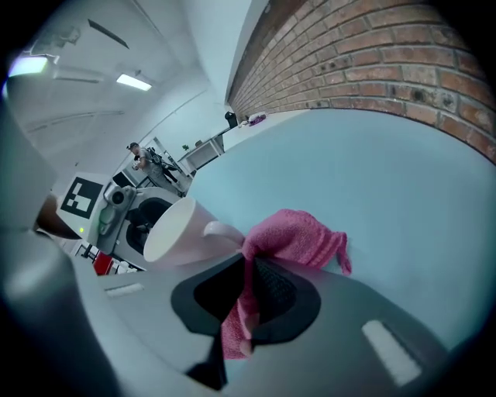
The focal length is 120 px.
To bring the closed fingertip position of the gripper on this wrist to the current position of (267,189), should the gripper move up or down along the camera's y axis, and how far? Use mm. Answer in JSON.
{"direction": "up", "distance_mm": 70}

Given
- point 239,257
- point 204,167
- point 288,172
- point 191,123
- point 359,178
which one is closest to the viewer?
point 239,257

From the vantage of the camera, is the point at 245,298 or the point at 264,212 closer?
the point at 245,298

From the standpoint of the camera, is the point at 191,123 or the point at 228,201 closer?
the point at 228,201

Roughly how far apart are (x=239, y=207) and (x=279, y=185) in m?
0.086

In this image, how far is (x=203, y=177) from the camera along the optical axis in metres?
0.482

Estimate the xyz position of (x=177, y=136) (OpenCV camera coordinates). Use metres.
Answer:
(-2.529, -2.113, 3.360)

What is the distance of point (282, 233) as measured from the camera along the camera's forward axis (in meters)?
0.095

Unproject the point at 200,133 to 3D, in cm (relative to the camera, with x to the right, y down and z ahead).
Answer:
(-168.7, -216.6, 345.4)

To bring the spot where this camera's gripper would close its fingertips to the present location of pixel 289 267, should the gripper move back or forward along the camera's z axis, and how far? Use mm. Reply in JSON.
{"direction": "back", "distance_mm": 33}

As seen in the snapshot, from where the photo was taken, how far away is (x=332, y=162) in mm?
192

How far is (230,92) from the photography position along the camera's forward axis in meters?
1.937

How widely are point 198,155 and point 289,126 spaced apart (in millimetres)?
4038

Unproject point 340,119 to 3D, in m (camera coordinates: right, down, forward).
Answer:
(0.318, -0.275, 0.306)

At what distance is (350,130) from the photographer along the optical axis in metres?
0.238

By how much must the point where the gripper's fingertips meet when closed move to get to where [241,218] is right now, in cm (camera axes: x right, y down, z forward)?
(-0.9, -1.7, 9.4)

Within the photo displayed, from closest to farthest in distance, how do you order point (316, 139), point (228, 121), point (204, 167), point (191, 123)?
1. point (316, 139)
2. point (204, 167)
3. point (228, 121)
4. point (191, 123)

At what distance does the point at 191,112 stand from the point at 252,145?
4082mm

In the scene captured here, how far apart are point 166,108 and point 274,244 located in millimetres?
4848

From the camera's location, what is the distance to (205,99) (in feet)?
9.525

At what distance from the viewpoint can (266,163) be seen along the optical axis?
305 mm

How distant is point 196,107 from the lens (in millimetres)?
2985

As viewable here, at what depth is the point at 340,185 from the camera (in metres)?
0.151

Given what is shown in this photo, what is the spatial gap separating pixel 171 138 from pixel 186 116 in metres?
0.969

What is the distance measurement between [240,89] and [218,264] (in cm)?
219.1

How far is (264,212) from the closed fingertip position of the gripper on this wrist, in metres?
0.091

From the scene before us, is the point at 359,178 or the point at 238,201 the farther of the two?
the point at 238,201
